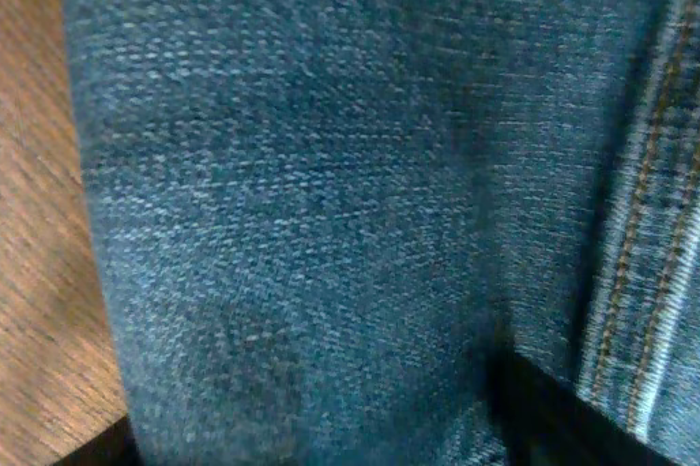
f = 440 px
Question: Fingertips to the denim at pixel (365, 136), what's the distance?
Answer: about 5.2 cm

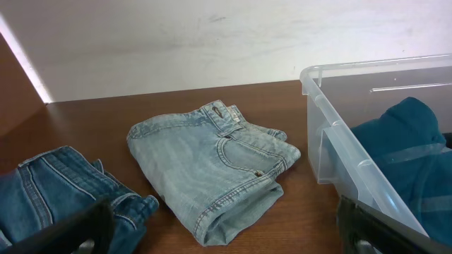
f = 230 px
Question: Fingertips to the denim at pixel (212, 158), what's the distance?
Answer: about 24.0 cm

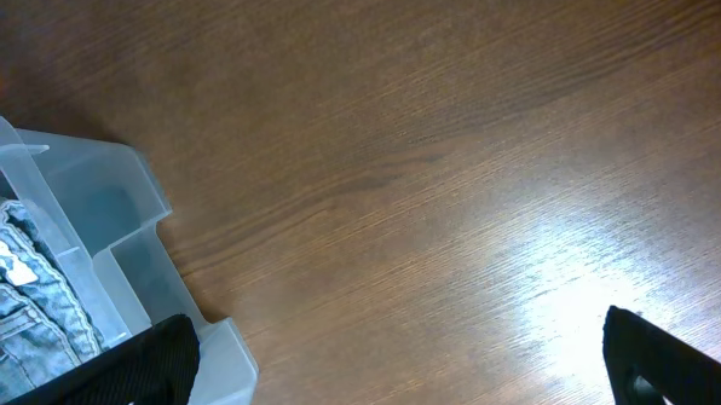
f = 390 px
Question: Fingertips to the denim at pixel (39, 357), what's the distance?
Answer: about 26.4 cm

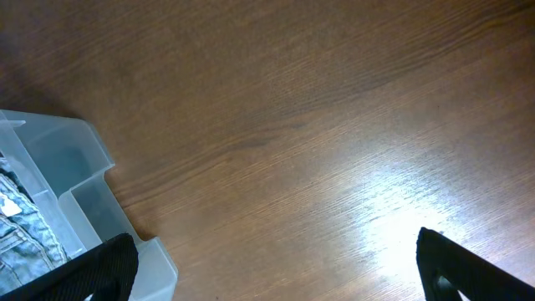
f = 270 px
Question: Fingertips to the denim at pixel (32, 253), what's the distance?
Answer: about 25.8 cm

